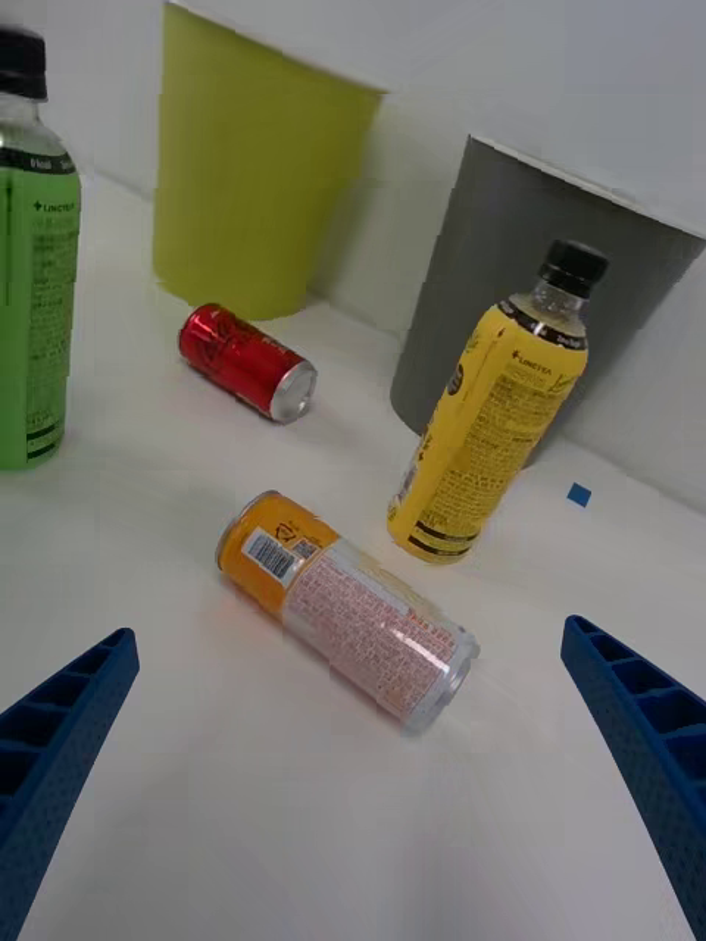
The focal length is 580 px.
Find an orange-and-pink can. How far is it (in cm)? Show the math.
Position in the image: (349, 609)
Edge pixels: (239, 515), (453, 696)
Size in pixels = √((453 - 239)² + (696 - 515)²) = 280 px
Physical size ≈ 13.2 cm
Depth = focal length · physical size / size in pixels = 580 · 13.2 / 280 = 27.3 cm
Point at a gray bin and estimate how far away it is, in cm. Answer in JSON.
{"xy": [499, 280], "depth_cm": 41.6}
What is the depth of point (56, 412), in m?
0.322
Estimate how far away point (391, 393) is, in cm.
55.3
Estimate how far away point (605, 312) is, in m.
0.411
